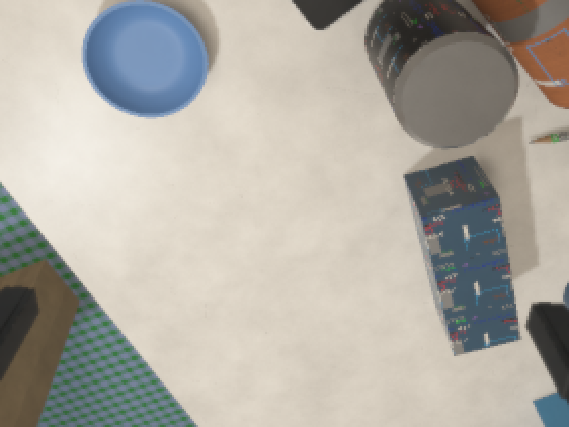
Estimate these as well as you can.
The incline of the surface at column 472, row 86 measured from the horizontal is 0°.
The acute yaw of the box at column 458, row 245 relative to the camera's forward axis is 13°.
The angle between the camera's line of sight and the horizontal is 55°.
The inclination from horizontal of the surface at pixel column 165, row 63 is 0°.
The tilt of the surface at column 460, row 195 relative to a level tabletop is 89°.
